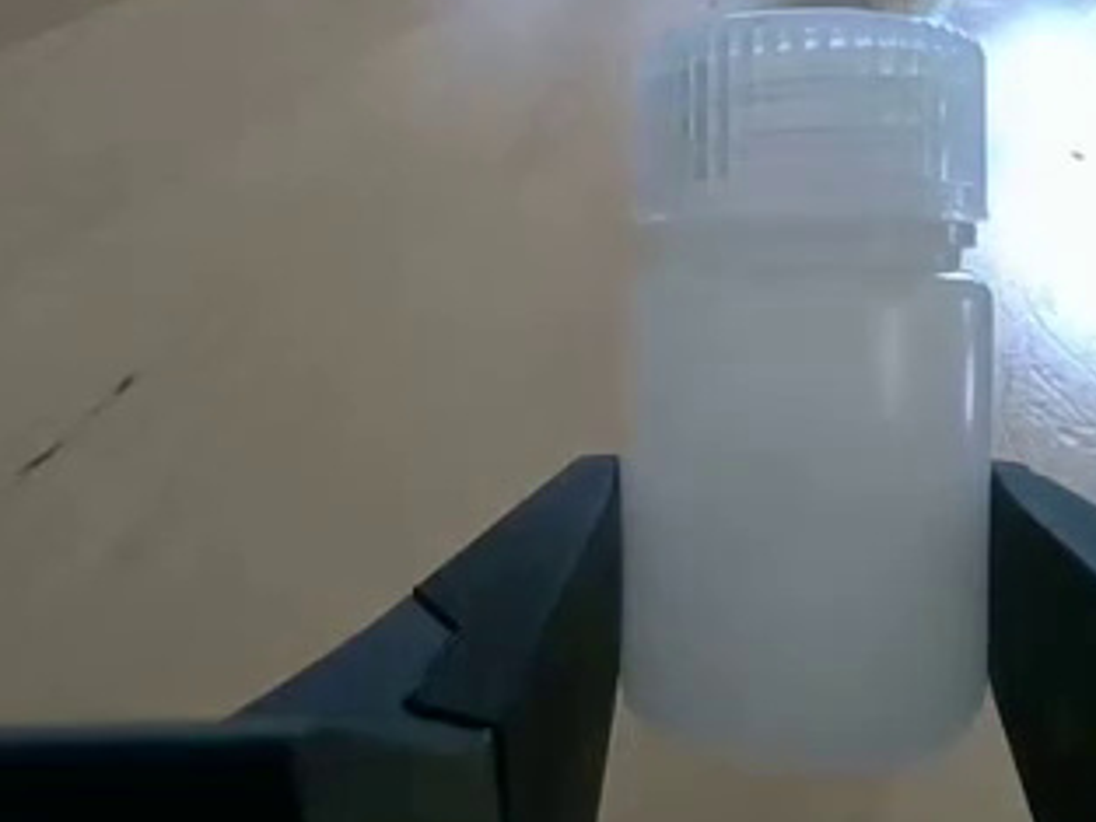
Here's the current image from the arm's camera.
Q: Which way should the white lid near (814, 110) slide to reach the nearer side edge of the photo, right or left?
A: right
Q: Should the camera pan right to bring the white lid to the centre of the shot?
A: yes
Q: Suppose the length of the bottle near (807, 463) minus the length of the white lid came out below zero. Must something have gone wrong?
A: yes
Q: Which half of the frame is the better place to drop a tool that must not touch the bottle near (807, 463), left or right?
A: left
Q: If told to leave out the wider object, which of the white lid or the bottle near (807, 463) would you keep?
A: the white lid
Q: Reading the photo row by row from the top, which of the white lid or the bottle near (807, 463) would you reach first?
A: the white lid
